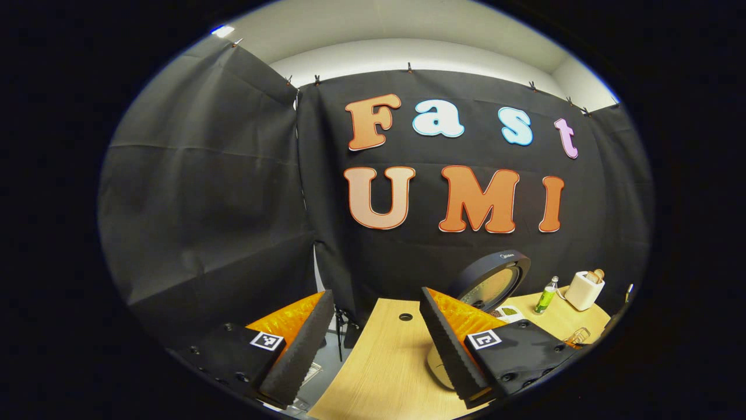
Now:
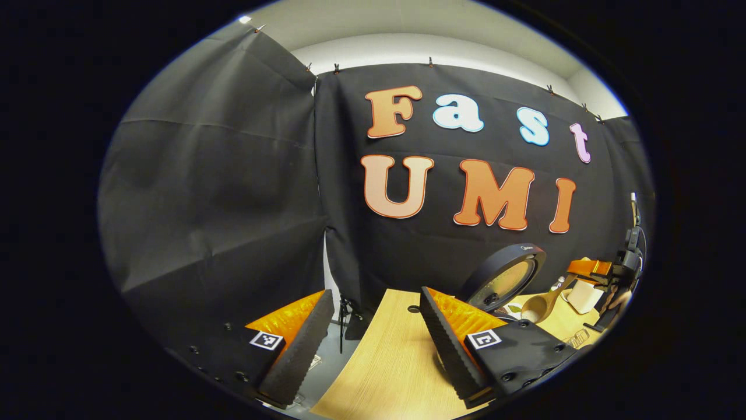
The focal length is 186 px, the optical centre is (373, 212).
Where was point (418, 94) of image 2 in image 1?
[397, 102]
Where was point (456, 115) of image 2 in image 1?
[435, 121]
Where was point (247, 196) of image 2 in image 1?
[234, 215]
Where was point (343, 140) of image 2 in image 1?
[326, 153]
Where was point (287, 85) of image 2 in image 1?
[268, 100]
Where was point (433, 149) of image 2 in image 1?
[415, 157]
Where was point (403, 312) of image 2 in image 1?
[394, 320]
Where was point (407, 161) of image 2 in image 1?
[388, 172]
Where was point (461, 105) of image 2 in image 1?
[440, 111]
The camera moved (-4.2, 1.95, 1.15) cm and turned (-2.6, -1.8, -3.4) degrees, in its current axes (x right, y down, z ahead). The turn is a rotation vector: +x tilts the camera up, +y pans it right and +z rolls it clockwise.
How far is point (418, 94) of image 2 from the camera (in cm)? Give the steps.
Match in image 1: (397, 102)
Lens distortion: too large to triangulate
Depth: about 71.4 cm
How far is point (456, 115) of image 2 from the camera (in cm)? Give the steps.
Match in image 1: (435, 121)
Lens distortion: too large to triangulate
Depth: about 68.3 cm
